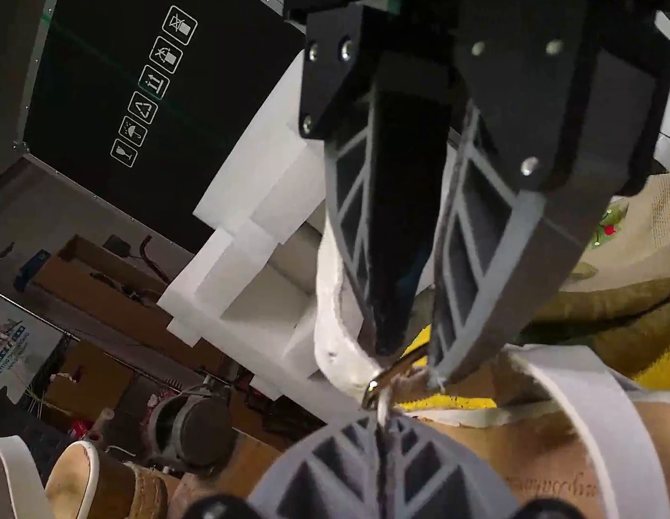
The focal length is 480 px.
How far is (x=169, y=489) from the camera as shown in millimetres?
309

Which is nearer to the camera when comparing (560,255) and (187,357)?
(560,255)

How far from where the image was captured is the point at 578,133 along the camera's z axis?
70 millimetres

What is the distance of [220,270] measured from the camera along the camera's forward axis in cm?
104.5

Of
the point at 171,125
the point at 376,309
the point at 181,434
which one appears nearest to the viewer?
the point at 376,309

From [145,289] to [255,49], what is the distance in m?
2.15

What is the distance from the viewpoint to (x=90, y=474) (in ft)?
0.87

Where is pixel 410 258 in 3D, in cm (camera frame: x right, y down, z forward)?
(2.1, -0.1, 13.0)

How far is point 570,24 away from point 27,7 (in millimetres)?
3849

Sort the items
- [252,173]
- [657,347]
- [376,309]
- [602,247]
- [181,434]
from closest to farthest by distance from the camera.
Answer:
[376,309]
[657,347]
[602,247]
[181,434]
[252,173]

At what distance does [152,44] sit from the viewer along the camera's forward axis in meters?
1.11

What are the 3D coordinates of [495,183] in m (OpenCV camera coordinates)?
(0.030, -0.015, 0.087)

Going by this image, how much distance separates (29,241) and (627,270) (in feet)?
10.30

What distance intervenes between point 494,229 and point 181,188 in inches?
54.01

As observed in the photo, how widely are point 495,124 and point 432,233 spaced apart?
0.171 feet

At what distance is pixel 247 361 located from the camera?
116.7cm

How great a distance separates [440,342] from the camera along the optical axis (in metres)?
0.11

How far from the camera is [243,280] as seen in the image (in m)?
1.04

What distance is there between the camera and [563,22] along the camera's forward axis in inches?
2.69

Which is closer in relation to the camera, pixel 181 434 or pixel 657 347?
pixel 657 347

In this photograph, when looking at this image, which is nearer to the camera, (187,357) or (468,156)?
(468,156)

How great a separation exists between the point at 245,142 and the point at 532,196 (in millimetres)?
1093

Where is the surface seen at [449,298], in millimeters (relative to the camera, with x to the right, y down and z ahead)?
(25, 8, 102)
